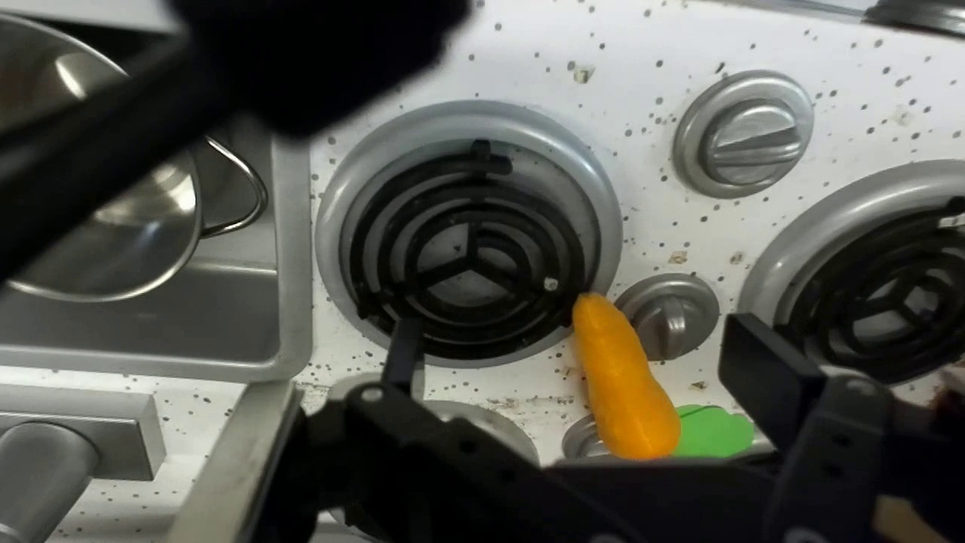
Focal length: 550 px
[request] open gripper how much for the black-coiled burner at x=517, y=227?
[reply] I'd say 9.8cm.
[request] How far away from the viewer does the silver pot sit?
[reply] Roughly 26.3cm from the viewpoint.
